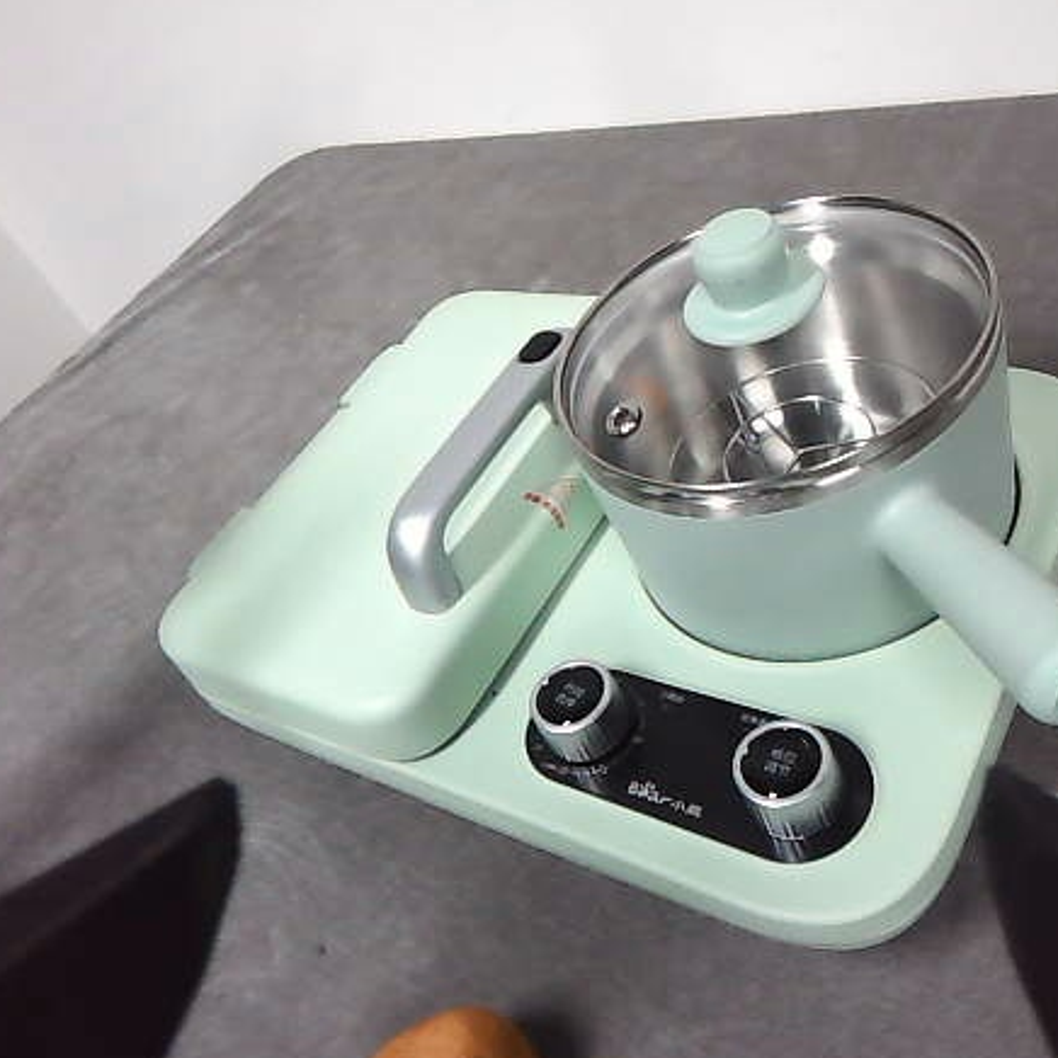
Which half of the photo could you skip when looking for the part of the pot at (780, 399), left or right?
=> Left.
Were the lid exchanged with an item placed at the very middle of the picture, in which direction, right or left, would the item be carried?
=> Right.
If this photo were printed and then turned round through a half circle, which side would the lid be on, right or left?
=> Left.
